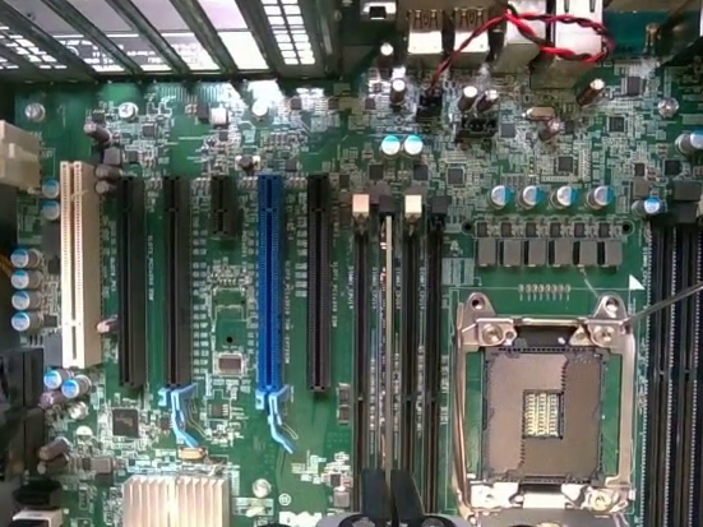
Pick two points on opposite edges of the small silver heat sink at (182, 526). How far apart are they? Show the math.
Real size ≈ 4.5 cm
Endpoints: (123, 526), (229, 526)
Size in the image = 229 - 123 = 106 px
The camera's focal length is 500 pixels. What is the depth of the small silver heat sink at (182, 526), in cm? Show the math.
Distance from the camera = focal length · real size / size in the image = 500 · 4.5 / 106 = 21.2 cm
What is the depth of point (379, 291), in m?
0.21
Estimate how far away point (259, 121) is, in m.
0.22
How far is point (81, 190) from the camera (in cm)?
20.5
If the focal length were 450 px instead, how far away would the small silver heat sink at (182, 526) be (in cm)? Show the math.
Distance from the camera = focal length · real size / size in the image = 450 · 4.5 / 106 = 19.1 cm
